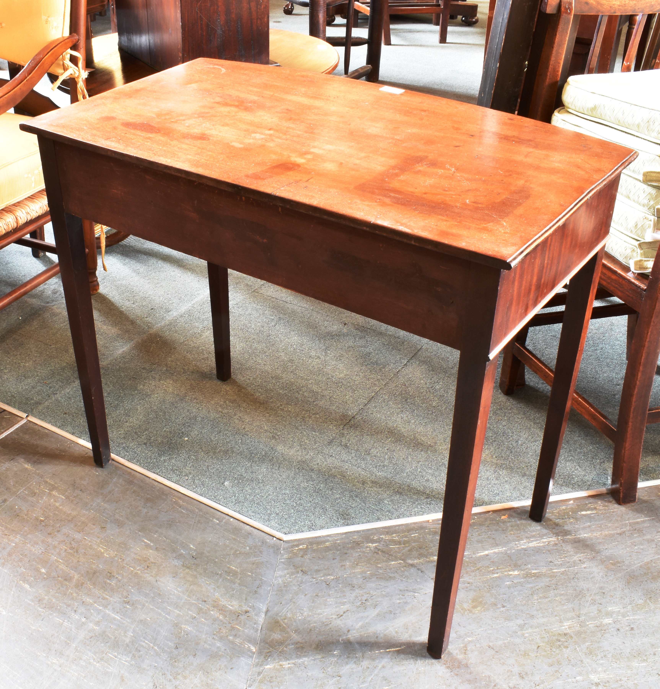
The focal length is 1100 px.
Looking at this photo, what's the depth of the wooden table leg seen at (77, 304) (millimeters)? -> About 1926 mm
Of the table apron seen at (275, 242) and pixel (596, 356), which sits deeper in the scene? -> Pixel (596, 356)
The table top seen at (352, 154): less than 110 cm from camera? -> No
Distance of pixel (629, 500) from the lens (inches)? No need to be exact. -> About 83 in
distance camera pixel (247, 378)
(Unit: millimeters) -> About 2474 mm
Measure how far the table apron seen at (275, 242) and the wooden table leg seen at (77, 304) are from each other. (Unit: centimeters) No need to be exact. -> About 50 cm
